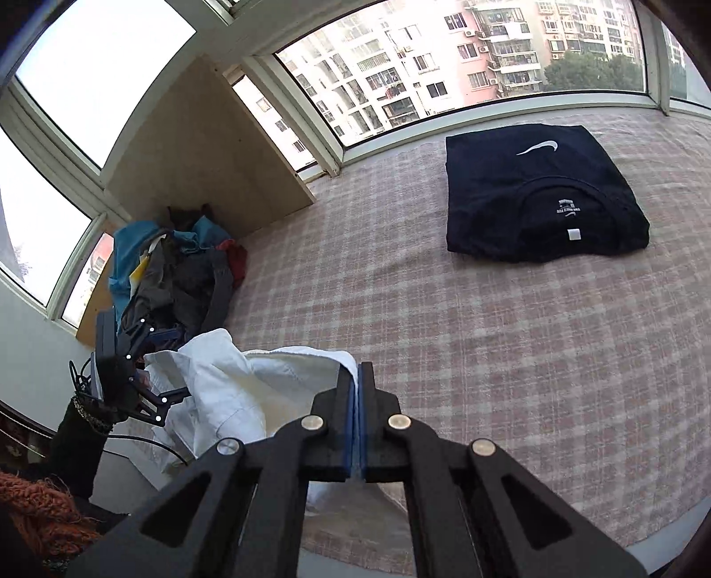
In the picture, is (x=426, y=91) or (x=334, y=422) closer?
(x=334, y=422)

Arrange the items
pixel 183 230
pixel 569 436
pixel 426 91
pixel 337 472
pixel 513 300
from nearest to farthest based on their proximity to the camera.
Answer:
pixel 337 472, pixel 569 436, pixel 513 300, pixel 426 91, pixel 183 230

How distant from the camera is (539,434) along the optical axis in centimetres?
18.9

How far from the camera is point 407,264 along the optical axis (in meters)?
0.36

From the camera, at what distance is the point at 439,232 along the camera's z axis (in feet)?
1.18

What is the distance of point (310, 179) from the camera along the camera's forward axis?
24.26 inches

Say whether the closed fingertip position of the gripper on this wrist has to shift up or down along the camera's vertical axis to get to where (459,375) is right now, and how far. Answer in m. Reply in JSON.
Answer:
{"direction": "down", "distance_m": 0.044}

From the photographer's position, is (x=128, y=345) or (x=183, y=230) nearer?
(x=128, y=345)

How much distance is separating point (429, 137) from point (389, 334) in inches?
16.84

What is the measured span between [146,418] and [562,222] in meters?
0.55

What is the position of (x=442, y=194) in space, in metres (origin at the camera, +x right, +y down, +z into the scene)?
(0.136, -0.161, 0.394)

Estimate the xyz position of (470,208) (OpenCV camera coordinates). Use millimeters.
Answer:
(144, -112, 312)

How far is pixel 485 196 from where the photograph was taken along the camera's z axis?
0.31 metres

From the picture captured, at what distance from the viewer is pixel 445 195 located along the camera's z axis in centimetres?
38.7

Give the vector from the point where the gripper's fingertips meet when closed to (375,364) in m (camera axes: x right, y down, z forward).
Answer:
(0.022, 0.043, 0.185)

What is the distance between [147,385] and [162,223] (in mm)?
557

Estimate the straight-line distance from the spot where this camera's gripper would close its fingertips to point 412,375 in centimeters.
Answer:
17.5

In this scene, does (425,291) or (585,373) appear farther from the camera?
(425,291)

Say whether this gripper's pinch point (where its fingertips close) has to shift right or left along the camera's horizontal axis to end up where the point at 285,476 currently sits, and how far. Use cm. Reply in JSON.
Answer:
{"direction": "left", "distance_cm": 1.9}

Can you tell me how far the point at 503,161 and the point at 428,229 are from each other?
162 millimetres

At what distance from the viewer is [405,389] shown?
28.2 cm

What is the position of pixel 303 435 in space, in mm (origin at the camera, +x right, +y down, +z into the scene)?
(-15, 40, 72)

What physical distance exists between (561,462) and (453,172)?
39.8cm

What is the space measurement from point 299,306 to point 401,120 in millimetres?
458

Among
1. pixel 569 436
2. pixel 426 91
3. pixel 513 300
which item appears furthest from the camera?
pixel 426 91

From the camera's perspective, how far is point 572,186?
9.87 inches

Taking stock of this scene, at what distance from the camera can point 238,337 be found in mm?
470
